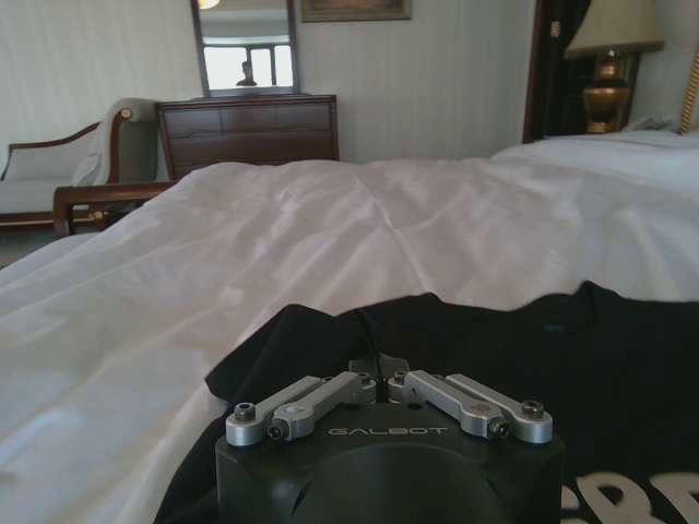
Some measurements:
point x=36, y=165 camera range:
306 cm.
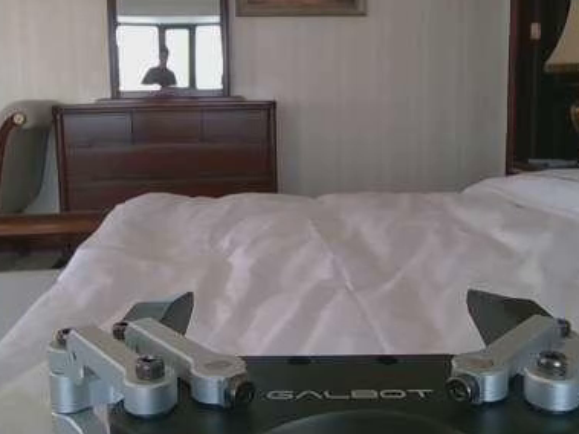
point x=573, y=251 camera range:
109 cm.
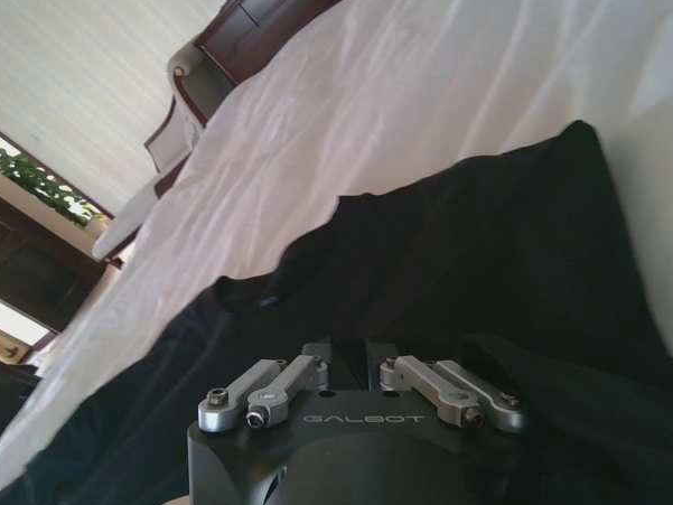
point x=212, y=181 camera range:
86 cm.
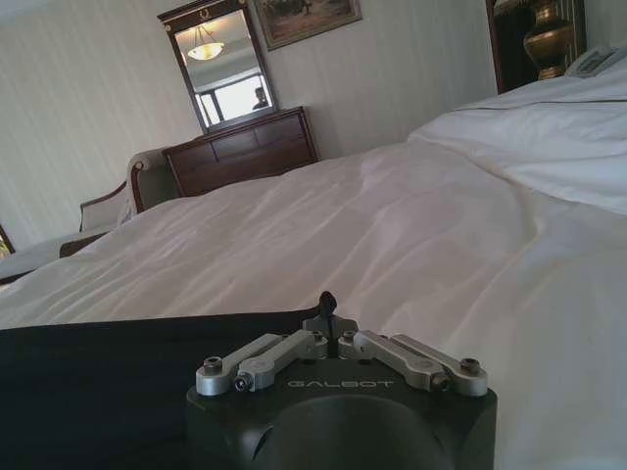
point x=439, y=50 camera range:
312 cm.
